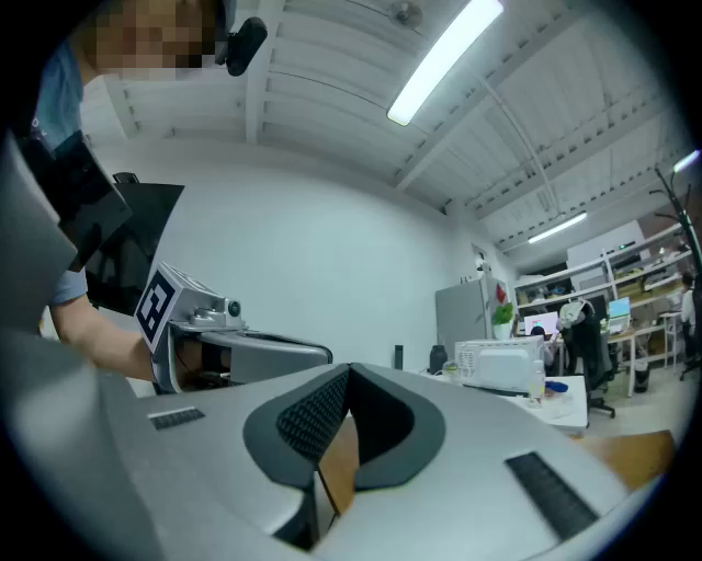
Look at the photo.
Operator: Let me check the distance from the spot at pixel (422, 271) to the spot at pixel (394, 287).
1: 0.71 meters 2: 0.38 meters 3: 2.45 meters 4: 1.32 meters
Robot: 2
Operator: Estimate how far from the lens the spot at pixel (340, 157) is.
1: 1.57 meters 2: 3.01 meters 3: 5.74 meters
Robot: 1
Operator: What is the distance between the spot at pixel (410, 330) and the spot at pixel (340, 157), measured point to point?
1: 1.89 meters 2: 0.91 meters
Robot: 1
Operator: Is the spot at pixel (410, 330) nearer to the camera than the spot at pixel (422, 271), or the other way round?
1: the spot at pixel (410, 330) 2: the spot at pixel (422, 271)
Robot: 1
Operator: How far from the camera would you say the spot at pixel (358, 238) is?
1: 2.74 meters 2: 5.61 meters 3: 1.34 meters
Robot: 3
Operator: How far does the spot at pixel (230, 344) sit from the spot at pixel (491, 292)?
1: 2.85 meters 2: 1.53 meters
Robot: 2
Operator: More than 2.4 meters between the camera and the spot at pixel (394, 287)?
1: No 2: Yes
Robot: 1
